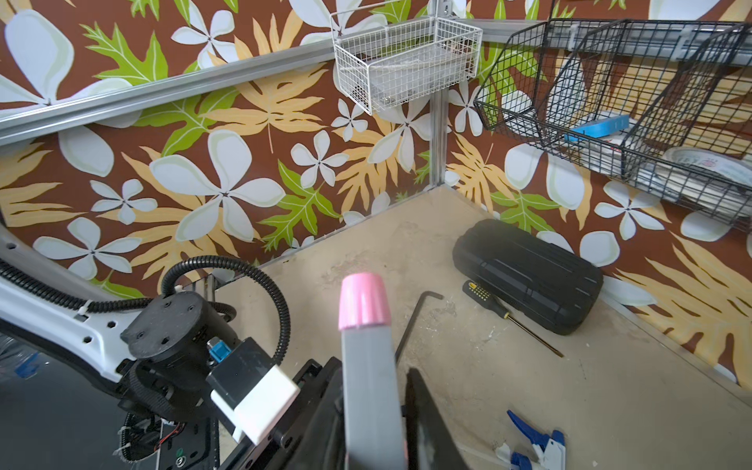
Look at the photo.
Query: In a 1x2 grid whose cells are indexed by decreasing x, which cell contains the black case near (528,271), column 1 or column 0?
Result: column 0
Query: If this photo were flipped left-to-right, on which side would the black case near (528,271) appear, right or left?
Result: left
